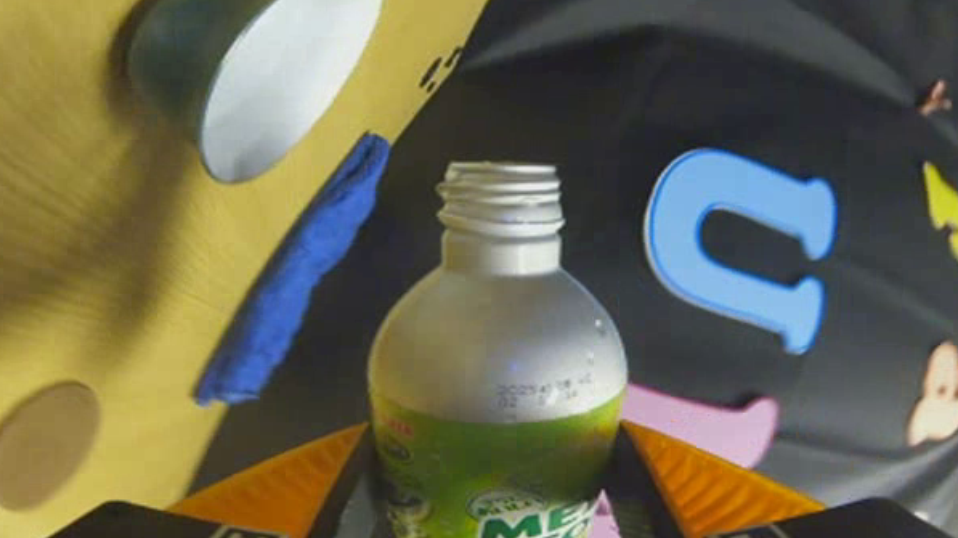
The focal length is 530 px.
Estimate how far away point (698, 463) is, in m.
0.114
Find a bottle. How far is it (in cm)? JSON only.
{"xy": [495, 352], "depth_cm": 10.7}
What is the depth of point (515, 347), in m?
0.107
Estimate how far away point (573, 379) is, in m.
0.108
